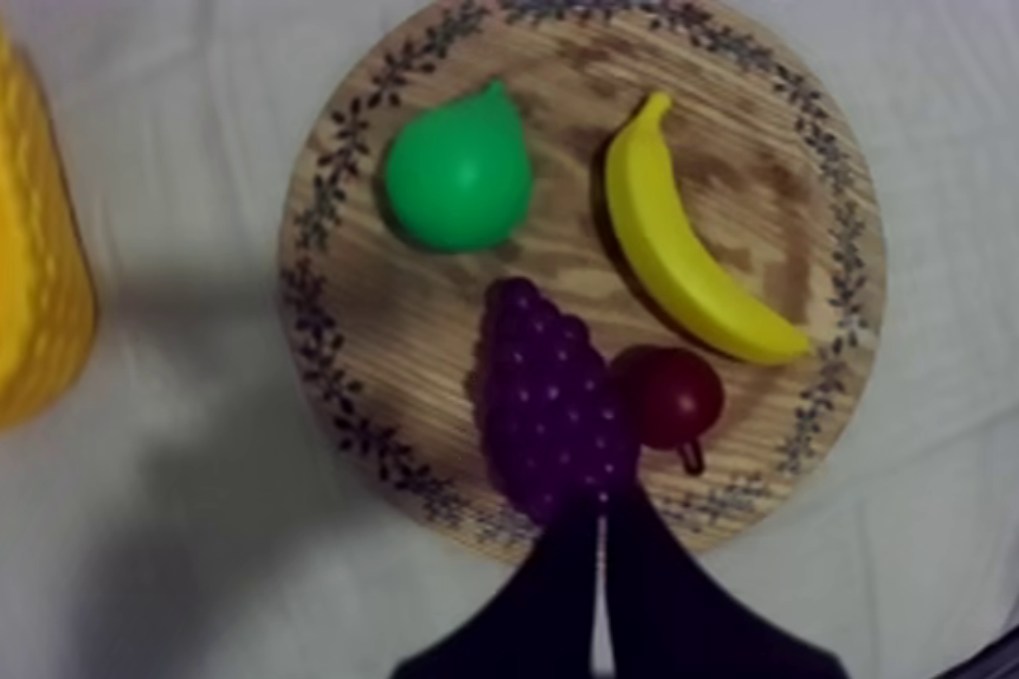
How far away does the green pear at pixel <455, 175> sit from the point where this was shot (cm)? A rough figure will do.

Estimated at 30 centimeters.

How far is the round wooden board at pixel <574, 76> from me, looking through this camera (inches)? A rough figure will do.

The round wooden board at pixel <574, 76> sits about 14 inches away.

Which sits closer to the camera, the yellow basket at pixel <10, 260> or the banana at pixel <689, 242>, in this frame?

The yellow basket is nearer the lens.

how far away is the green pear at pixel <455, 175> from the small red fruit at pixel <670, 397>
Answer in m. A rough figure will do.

I'd say 0.14 meters.

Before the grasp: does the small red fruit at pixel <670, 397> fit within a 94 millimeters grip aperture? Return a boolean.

true

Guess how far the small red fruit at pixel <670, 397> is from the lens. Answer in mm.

Roughly 333 millimeters from the viewpoint.

